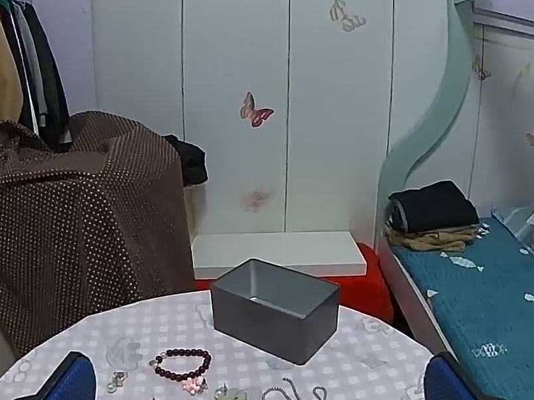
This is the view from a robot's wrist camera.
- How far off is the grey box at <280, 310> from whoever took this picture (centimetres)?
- 45.8 cm
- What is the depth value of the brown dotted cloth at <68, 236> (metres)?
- 0.854 m
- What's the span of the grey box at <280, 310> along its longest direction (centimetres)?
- 16.8 cm
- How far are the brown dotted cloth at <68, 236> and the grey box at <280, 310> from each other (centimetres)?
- 61.2 cm
